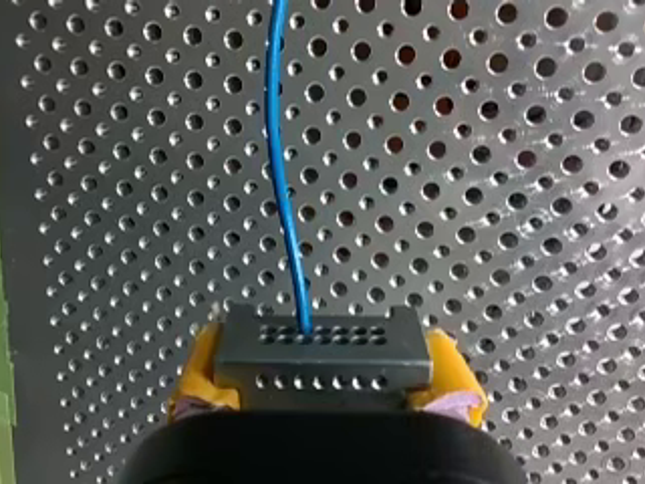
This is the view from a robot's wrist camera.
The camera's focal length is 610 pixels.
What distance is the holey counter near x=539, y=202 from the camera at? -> 28.8 cm.
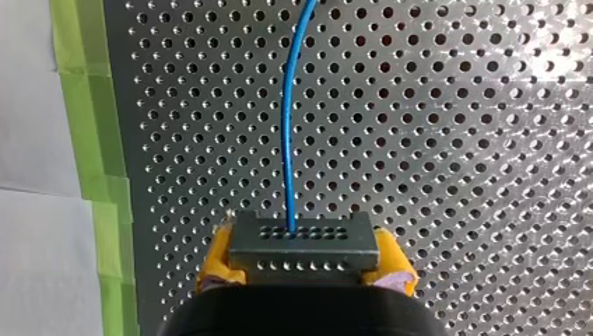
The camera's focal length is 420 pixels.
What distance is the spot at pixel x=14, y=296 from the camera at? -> 47.5 cm.
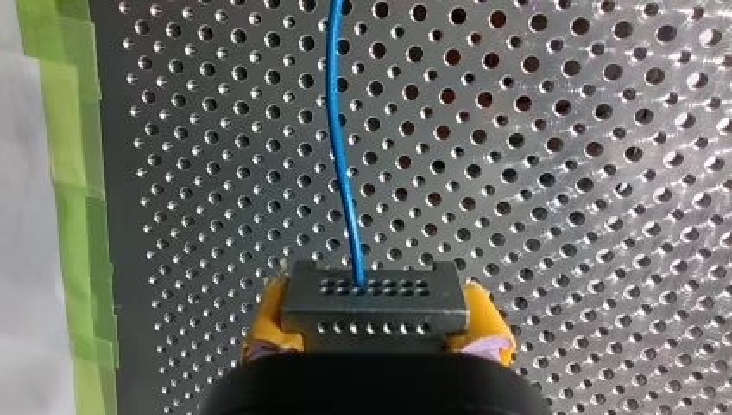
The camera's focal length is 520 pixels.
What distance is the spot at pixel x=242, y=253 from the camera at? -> 35.0 cm.
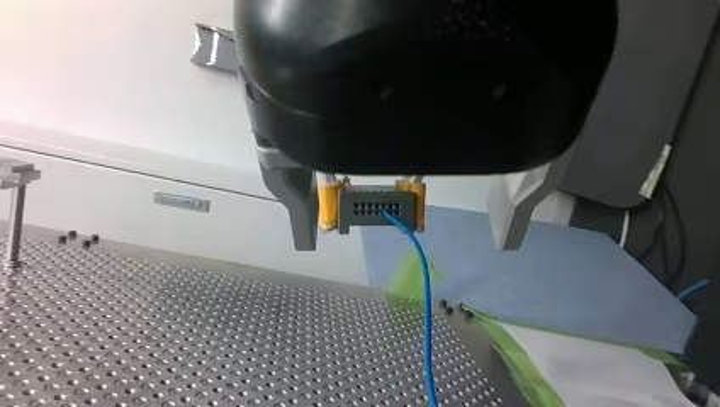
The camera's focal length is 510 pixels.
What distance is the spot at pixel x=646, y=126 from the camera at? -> 116.6 cm.
